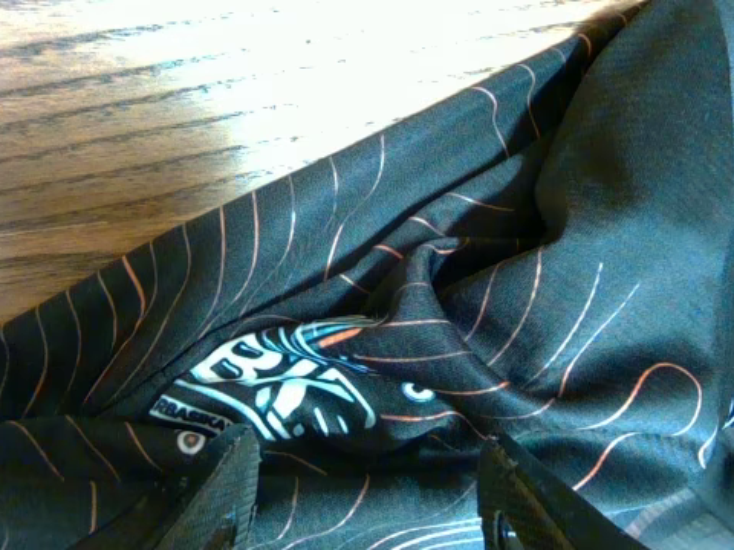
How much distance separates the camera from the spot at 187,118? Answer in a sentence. I'd say 110 millimeters.
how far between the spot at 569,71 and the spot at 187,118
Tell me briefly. Estimated: 97 millimeters.
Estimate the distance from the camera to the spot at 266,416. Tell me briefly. Roughly 112 millimeters from the viewpoint.
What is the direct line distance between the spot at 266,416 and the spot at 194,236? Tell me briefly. Somewhere around 44 millimeters.
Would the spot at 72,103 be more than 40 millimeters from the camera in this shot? Yes.
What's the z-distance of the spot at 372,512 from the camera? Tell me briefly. Somewhere near 114 millimeters.
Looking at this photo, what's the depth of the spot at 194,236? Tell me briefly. Estimated at 110 millimeters.
